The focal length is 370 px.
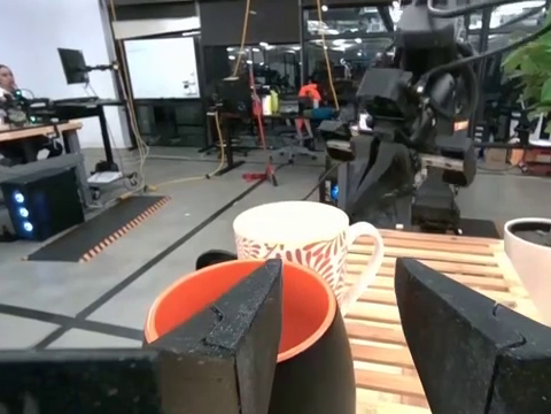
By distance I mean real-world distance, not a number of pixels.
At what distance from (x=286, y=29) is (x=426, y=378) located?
534.7 centimetres

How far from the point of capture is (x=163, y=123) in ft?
18.557

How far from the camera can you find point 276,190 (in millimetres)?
4115

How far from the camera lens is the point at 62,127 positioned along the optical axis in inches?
133.46

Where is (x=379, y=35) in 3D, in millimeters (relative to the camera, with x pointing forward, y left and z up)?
(4640, -1325, 2187)

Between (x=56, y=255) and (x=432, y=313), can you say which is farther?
(x=56, y=255)

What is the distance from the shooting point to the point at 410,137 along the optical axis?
39.6 centimetres

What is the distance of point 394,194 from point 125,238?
118.04 inches

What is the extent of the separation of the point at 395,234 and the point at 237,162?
4874mm

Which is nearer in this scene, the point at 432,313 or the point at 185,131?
the point at 432,313

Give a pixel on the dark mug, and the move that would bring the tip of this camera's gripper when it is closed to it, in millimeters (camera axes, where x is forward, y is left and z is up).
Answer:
(319,370), offset (45, 0, -48)

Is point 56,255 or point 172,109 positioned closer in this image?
point 56,255

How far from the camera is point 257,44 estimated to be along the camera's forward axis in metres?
4.986

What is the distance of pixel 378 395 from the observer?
26.9cm

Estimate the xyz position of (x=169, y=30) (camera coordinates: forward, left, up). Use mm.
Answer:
(5230, 1449, 2422)

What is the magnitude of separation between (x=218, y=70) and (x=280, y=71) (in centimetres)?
85.6

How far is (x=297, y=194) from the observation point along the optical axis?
389.2cm

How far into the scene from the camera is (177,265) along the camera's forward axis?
2607mm
